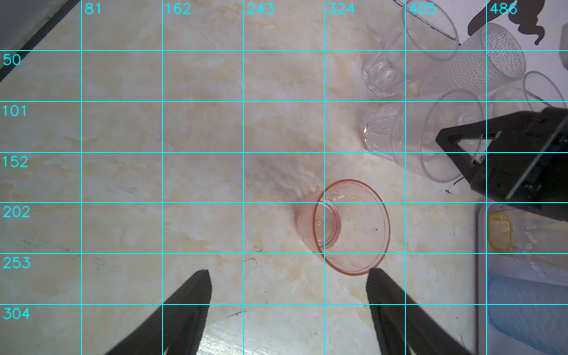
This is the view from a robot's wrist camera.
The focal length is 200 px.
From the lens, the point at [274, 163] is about 0.243 metres away.
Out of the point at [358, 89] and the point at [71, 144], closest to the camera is the point at [71, 144].
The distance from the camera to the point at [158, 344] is 0.060 metres.
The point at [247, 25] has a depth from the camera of 0.276 metres.
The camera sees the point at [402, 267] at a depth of 0.257 metres.
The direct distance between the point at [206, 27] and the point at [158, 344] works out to 0.306 metres.
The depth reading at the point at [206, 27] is 0.259 metres.
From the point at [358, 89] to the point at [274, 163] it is 0.174 metres.
